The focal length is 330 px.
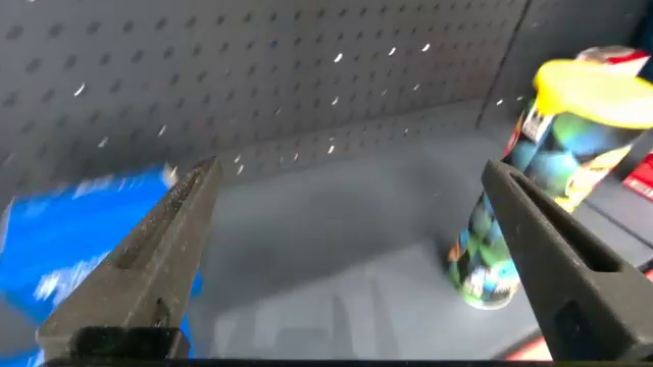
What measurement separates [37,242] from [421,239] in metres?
0.327

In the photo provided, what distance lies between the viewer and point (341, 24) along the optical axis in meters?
0.348

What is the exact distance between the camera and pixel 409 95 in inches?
17.74

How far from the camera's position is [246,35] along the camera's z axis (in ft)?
1.031

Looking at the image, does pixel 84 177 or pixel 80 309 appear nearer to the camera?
pixel 80 309

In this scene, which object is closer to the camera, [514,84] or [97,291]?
[97,291]

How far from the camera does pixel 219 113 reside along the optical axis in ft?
1.150

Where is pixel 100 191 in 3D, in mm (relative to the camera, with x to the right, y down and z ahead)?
(-170, 3, 250)

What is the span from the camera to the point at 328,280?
0.314 metres

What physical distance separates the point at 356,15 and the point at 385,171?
190 millimetres

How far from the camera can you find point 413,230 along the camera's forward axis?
369 millimetres

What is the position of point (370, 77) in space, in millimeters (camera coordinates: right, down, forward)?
(55, -133, 405)

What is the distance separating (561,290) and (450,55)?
42.4cm

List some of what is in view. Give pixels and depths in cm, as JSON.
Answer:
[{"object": "chip can", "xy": [554, 168], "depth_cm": 20.7}, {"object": "blue box", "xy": [70, 245], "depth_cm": 21.6}]

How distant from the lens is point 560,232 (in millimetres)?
91

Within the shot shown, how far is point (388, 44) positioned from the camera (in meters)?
0.387

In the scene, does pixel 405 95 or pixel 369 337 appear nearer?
pixel 369 337

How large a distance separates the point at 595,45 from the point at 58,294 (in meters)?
0.802
